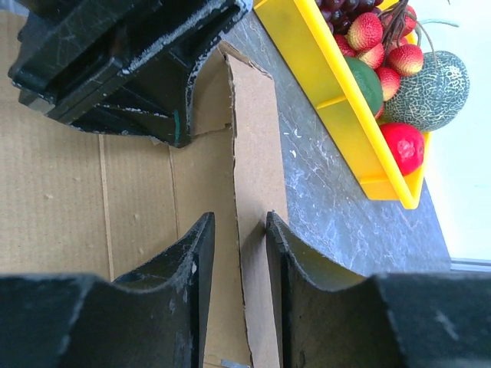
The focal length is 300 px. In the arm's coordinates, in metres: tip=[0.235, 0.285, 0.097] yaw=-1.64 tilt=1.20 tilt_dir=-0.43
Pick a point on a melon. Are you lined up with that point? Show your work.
Melon: at (430, 97)
Going straight down, the gripper lands at: (239, 221)
Error right in the image ≈ 0.325 m
Error up in the image ≈ 0.169 m
Image right, in the arm's axes = (cos(yaw), sin(yaw)) = (cos(-1.64), sin(-1.64)) = (-0.069, -0.998)
Image up, in the arm's axes = (-sin(yaw), cos(yaw)) = (0.998, -0.069)
Move = error right × image right + error up × image up = 0.325 × (-0.069, -0.998) + 0.169 × (0.998, -0.069) = (0.146, -0.336) m
Goal = tip + move = (0.235, 0.285) + (0.146, -0.336) = (0.381, -0.051) m
Distance to move = √(0.146² + (-0.336)²) = 0.366 m
Lined up (within 0.02 m)? 0.366 ≥ 0.02, so no
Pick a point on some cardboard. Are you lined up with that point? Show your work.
Cardboard: at (93, 203)
Going straight down, the gripper lands at: (239, 221)
Error right in the image ≈ -0.045 m
Error up in the image ≈ 0.014 m
Image right, in the arm's axes = (cos(yaw), sin(yaw)) = (cos(-1.64), sin(-1.64)) = (-0.069, -0.998)
Image up, in the arm's axes = (-sin(yaw), cos(yaw)) = (0.998, -0.069)
Move = error right × image right + error up × image up = -0.045 × (-0.069, -0.998) + 0.014 × (0.998, -0.069) = (0.017, 0.044) m
Goal = tip + move = (0.235, 0.285) + (0.017, 0.044) = (0.252, 0.329) m
Distance to move = √(0.017² + 0.044²) = 0.047 m
Lined up (within 0.02 m)? 0.047 ≥ 0.02, so no
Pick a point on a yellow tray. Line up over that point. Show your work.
Yellow tray: at (295, 26)
Going straight down, the gripper lands at: (239, 221)
Error right in the image ≈ 0.109 m
Error up in the image ≈ 0.191 m
Image right, in the arm's axes = (cos(yaw), sin(yaw)) = (cos(-1.64), sin(-1.64)) = (-0.069, -0.998)
Image up, in the arm's axes = (-sin(yaw), cos(yaw)) = (0.998, -0.069)
Move = error right × image right + error up × image up = 0.109 × (-0.069, -0.998) + 0.191 × (0.998, -0.069) = (0.183, -0.122) m
Goal = tip + move = (0.235, 0.285) + (0.183, -0.122) = (0.418, 0.163) m
Distance to move = √(0.183² + (-0.122)²) = 0.220 m
Lined up before moving (within 0.02 m)? 0.220 ≥ 0.02, so no
